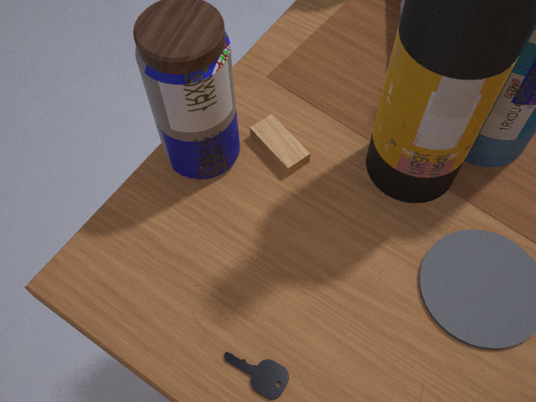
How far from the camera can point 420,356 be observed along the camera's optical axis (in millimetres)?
406

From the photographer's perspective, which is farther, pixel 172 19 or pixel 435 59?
pixel 172 19

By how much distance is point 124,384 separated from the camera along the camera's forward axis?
1.266m

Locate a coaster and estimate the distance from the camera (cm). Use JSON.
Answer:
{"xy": [480, 289], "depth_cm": 42.6}

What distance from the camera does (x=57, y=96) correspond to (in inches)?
66.02

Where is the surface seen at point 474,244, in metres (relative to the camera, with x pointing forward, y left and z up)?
(0.444, -0.162, -0.034)

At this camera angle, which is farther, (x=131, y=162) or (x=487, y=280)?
(x=131, y=162)

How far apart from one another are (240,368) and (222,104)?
0.620 feet

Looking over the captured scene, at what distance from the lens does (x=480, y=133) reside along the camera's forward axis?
17.73 inches

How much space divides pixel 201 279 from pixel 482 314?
212 millimetres

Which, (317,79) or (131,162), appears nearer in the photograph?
(317,79)

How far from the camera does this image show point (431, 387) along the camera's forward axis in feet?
1.296

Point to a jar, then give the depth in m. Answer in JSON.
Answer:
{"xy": [189, 85], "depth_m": 0.372}

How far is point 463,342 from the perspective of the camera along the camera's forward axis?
0.410 metres

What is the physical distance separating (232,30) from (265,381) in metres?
1.561

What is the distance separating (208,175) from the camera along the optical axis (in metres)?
0.470

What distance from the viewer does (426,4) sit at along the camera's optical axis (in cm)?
31.2

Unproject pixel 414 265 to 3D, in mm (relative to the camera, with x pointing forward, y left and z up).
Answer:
(440, -114, -51)

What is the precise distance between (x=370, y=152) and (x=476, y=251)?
11.4 centimetres
